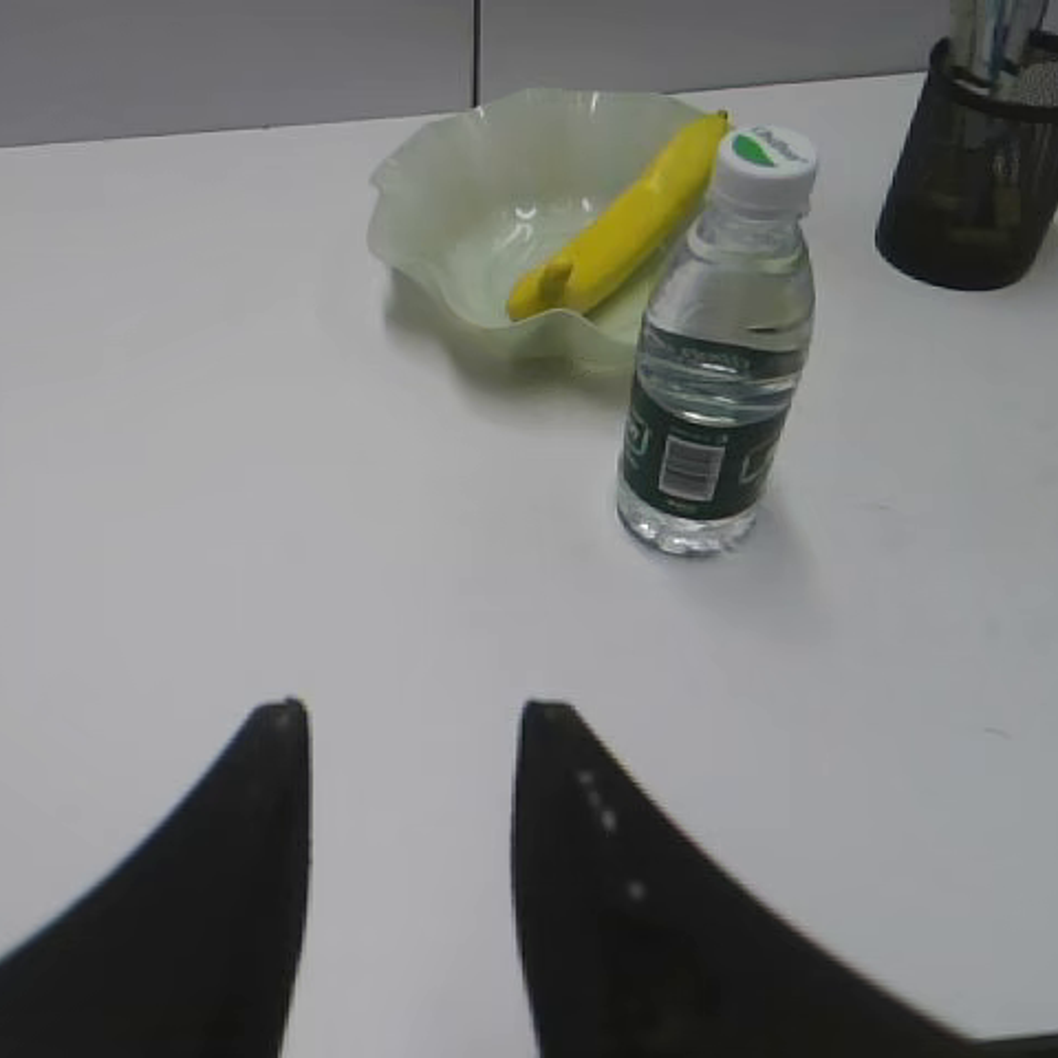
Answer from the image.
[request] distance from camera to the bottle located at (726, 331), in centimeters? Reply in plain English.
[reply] Seen from the camera, the bottle located at (726, 331) lies at a depth of 36.5 centimeters.
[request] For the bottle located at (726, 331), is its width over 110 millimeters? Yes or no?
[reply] no
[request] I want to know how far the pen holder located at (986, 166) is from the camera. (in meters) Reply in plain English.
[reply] The range from the camera to the pen holder located at (986, 166) is 0.513 meters.
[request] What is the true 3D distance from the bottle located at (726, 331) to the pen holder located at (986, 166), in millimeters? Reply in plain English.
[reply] The vector from the bottle located at (726, 331) to the pen holder located at (986, 166) has a length of 244 millimeters.
